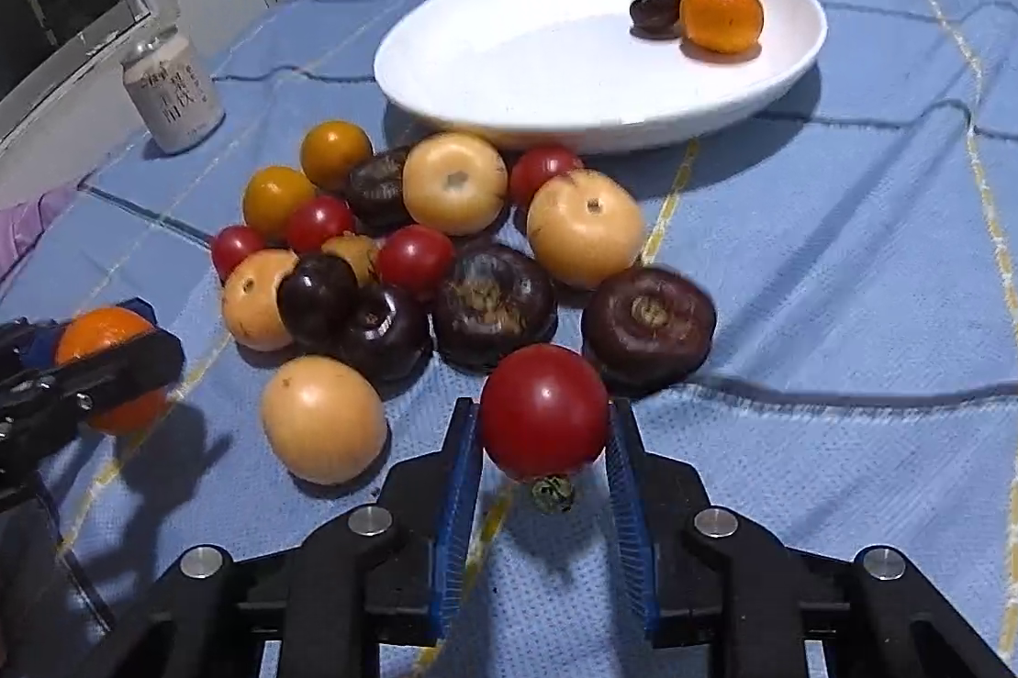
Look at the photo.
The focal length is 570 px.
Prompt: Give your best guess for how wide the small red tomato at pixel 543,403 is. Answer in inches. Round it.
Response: 1 in

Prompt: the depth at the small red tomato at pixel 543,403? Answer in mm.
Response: 108 mm

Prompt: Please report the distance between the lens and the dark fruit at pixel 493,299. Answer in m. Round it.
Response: 0.19 m

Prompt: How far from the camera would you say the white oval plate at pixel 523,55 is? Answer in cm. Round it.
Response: 33 cm

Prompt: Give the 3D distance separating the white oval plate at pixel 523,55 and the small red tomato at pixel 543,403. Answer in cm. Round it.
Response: 27 cm

